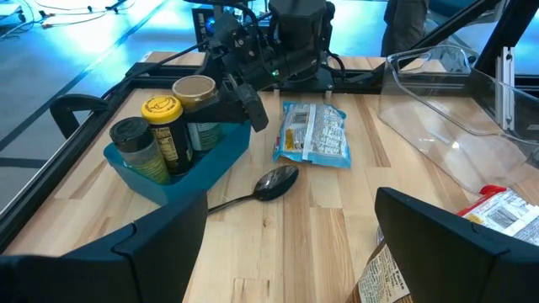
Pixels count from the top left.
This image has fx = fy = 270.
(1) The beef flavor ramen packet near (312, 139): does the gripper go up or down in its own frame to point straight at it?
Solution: down
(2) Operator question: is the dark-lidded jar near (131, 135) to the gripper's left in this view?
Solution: yes
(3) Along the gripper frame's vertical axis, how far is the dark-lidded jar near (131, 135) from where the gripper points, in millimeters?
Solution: down: 30
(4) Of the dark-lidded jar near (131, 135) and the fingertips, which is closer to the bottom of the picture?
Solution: the fingertips
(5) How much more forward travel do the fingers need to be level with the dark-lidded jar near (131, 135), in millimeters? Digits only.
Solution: 199
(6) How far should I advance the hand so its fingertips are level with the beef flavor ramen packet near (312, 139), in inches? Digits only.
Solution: 11.7
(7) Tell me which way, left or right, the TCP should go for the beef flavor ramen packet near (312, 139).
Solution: right
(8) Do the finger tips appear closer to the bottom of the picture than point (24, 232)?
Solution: no
